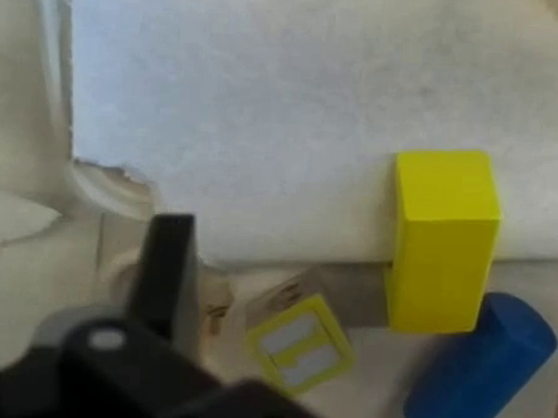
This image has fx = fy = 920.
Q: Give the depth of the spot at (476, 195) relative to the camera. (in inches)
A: 11.1 inches
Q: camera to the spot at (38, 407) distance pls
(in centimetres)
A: 11.2 centimetres
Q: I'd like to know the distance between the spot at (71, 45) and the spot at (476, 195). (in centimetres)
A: 13.0 centimetres
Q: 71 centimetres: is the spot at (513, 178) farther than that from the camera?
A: no
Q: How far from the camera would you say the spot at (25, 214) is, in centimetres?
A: 33.5 centimetres
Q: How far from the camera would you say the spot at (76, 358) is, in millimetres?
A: 113 millimetres
